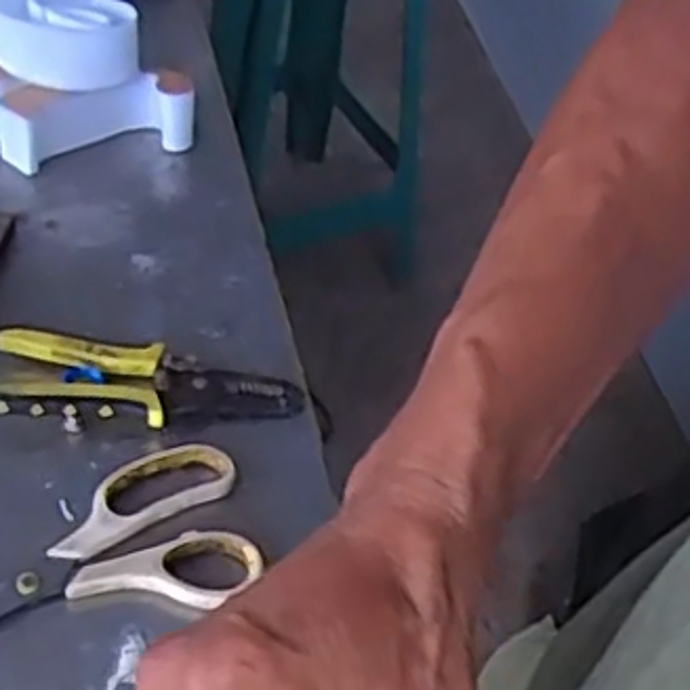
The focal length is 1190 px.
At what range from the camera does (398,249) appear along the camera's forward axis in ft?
5.915

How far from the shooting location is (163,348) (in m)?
0.636

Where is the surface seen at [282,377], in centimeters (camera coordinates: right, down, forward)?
(-3.5, 1.8, 65.0)

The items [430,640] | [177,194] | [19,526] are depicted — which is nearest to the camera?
[430,640]

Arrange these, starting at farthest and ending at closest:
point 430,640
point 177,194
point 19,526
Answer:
point 177,194 > point 19,526 > point 430,640

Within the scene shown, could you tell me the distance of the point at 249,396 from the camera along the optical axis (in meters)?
0.631

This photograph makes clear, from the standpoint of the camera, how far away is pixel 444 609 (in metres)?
0.295

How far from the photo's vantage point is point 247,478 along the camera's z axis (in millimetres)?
591

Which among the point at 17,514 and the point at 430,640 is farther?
the point at 17,514

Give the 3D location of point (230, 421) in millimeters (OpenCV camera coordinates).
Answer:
(-60, 40, 615)

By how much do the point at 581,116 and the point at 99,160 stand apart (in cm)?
45.8

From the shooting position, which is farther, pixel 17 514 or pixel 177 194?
pixel 177 194

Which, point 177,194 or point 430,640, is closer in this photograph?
point 430,640

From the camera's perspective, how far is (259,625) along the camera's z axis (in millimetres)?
275

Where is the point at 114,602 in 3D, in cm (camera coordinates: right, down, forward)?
(-10.6, 11.9, 53.1)

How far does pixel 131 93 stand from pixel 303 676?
0.566m

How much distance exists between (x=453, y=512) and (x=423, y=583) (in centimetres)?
2.5

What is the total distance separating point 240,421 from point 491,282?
281 mm

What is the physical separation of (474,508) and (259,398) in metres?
0.325

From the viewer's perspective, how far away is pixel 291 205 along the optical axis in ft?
6.536

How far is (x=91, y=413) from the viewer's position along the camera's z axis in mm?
596

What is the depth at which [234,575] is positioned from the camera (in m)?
0.552

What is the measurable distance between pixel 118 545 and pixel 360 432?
3.523ft
